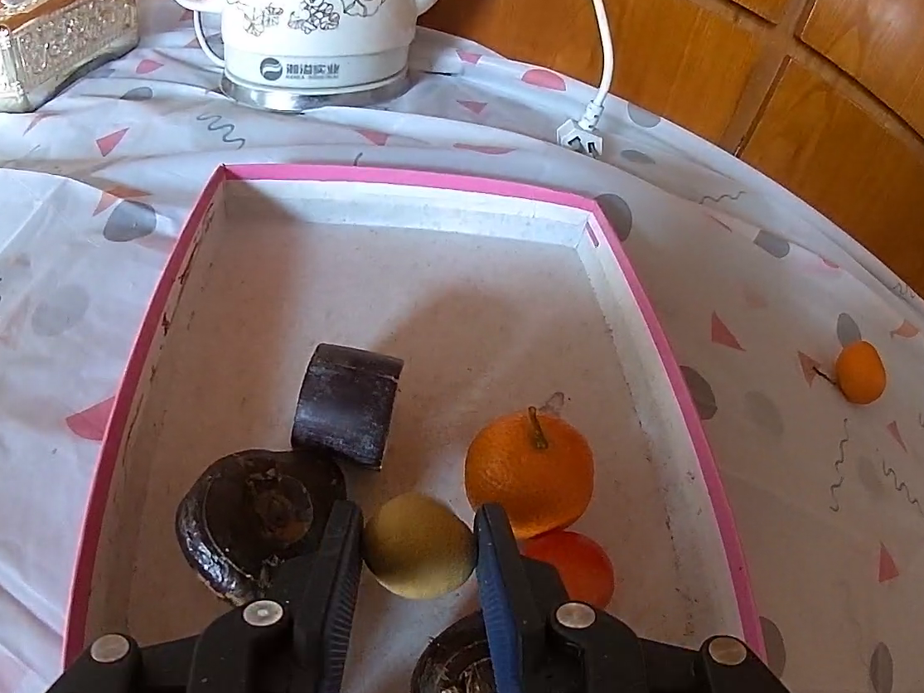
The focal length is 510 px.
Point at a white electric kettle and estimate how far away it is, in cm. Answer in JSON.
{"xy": [320, 1], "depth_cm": 25.0}
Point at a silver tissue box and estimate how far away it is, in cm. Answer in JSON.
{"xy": [53, 31], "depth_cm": 27.7}
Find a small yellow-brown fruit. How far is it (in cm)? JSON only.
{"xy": [417, 544], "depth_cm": 10.6}
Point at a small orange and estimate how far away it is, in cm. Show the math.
Position in the image: (527, 462)
Endpoints: (466, 493), (591, 452)
Apparent size = √((591 - 466)² + (493 - 452)²) = 132 px
Real size ≈ 3.7 cm
Depth = focal length × real size / apparent size = 510 × 3.7 / 132 = 14.3 cm
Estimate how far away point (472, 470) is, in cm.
14.2
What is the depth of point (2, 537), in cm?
12.2
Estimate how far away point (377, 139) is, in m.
0.272
